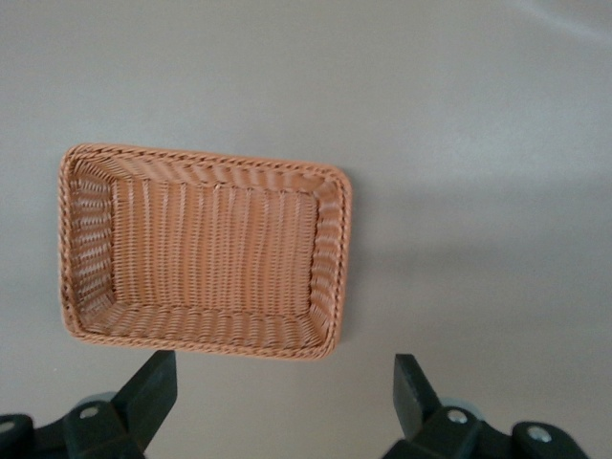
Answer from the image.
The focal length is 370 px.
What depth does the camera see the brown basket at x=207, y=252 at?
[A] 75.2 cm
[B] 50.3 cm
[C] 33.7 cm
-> [B]
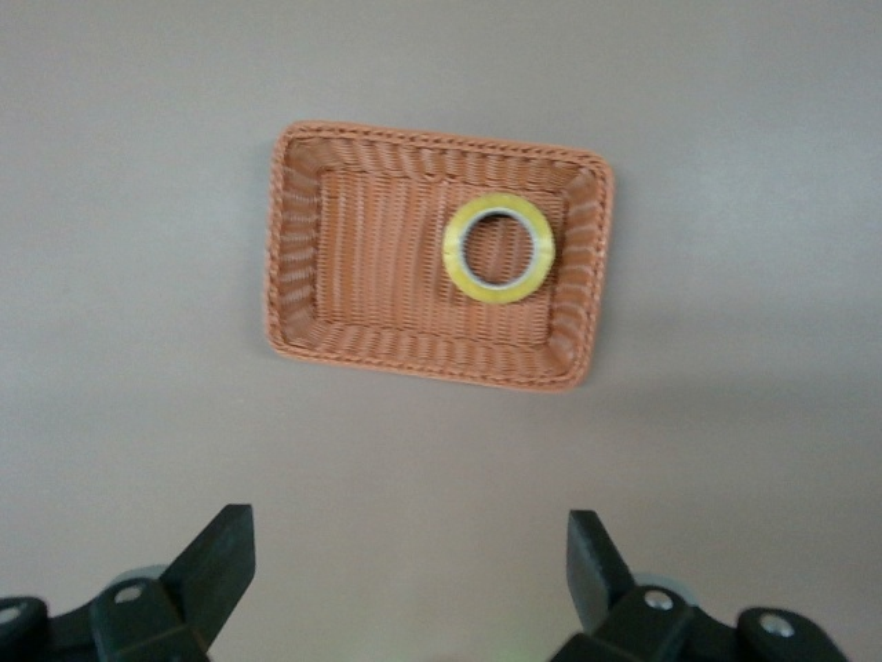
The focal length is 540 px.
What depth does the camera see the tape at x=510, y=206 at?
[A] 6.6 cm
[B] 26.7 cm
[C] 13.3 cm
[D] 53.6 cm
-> [D]
